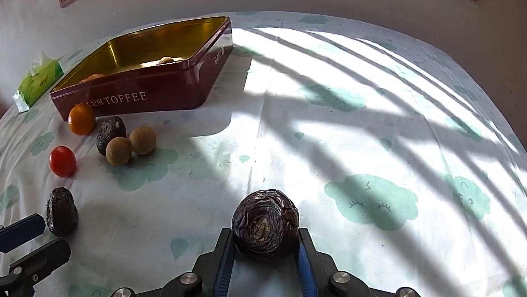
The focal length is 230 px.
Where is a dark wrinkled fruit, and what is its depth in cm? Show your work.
Position in the image: (266, 219)
Endpoints: (265, 190), (266, 261)
Span in pixels = sqrt((266 - 265)**2 + (261 - 190)**2) = 71 px
Real span ~ 3.6 cm
Distance from the camera = focal length * real span / span in pixels = 230 * 3.6 / 71 = 11.7 cm
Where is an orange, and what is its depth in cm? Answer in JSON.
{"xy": [81, 117], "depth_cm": 17.6}
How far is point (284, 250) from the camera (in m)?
0.10
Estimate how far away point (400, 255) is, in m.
0.12
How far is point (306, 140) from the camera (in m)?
0.17
